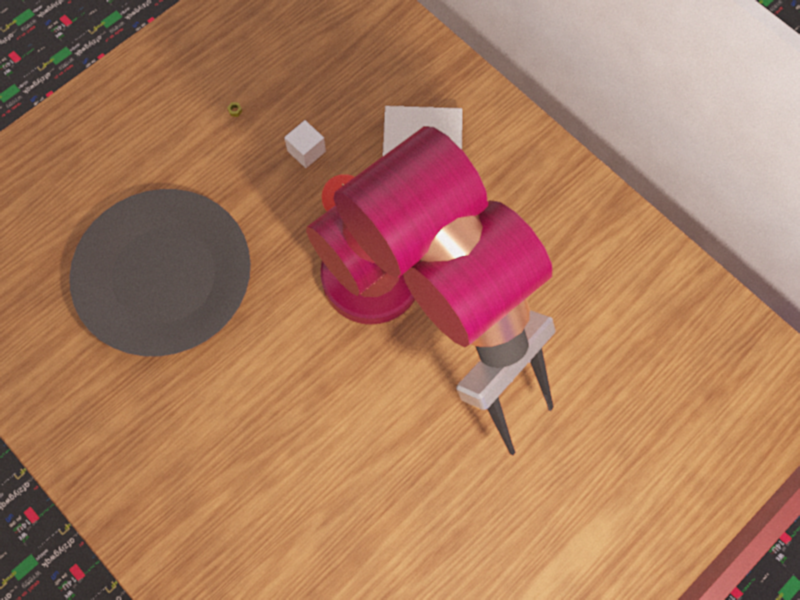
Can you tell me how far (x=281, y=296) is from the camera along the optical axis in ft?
4.391

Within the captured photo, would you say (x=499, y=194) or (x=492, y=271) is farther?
(x=499, y=194)

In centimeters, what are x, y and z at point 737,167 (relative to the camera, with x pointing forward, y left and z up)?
(137.8, -50.2, 19.7)

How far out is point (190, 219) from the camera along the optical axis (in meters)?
1.369

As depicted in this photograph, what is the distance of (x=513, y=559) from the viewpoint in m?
1.214

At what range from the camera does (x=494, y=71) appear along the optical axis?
4.816 ft

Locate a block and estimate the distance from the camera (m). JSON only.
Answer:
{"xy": [305, 144], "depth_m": 1.376}

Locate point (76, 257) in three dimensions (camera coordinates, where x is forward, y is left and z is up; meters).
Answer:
(1.335, 0.465, 0.061)

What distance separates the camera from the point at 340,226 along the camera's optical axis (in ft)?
3.755

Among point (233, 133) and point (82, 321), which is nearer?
point (82, 321)

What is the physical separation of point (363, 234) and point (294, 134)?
1.538 feet

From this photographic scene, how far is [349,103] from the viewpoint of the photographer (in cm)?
144.8

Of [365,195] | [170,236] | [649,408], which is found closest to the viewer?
[365,195]

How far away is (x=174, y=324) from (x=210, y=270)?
95 millimetres

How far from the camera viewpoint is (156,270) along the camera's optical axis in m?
1.347

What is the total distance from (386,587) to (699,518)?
425mm

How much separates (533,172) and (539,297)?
0.202 m

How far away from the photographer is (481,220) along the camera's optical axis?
972 millimetres
